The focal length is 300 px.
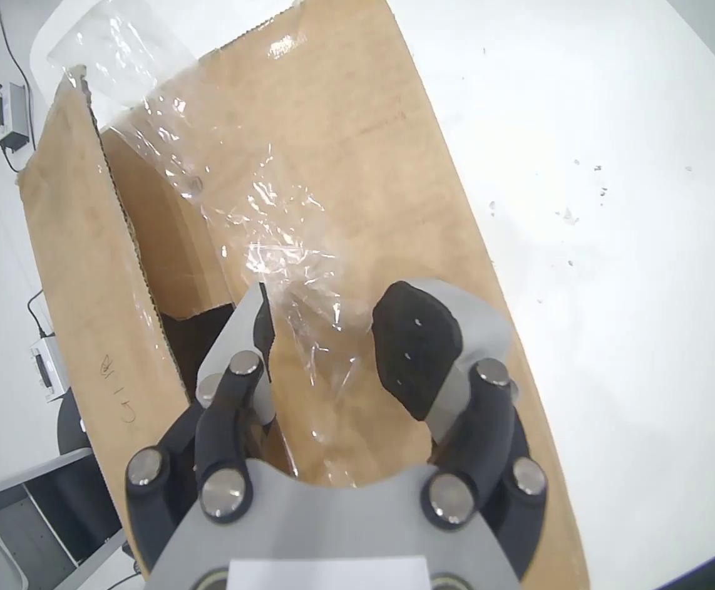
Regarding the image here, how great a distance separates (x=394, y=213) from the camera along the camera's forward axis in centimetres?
12.2

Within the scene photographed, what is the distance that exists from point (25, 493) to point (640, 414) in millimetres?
909

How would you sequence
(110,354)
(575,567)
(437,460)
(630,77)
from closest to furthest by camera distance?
(437,460) < (575,567) < (110,354) < (630,77)

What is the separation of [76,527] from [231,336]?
0.798 m

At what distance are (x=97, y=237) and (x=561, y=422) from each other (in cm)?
36.4

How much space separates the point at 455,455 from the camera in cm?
6.6

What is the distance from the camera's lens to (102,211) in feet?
0.408

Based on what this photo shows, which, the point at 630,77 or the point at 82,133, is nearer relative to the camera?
the point at 82,133

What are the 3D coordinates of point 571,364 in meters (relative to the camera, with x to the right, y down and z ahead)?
(0.189, 0.063, 0.266)

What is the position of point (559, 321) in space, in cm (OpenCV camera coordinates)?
(17.7, 2.4, 26.6)

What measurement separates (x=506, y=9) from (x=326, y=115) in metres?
0.269

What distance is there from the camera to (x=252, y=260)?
0.135 m

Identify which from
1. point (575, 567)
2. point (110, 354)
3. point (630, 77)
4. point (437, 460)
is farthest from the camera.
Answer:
point (630, 77)

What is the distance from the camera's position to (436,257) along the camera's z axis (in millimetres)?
120

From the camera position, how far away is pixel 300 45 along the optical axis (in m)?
0.126

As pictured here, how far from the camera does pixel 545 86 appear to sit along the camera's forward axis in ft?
0.830

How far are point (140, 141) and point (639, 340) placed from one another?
387 mm

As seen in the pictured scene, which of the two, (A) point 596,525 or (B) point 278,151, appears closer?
(B) point 278,151

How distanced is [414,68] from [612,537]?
0.412m

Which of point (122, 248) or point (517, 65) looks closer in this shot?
point (122, 248)

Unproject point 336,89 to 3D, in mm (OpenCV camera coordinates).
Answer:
(-9, -87, 124)

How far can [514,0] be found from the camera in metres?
0.250

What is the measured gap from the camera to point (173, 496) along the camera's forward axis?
6.1 centimetres
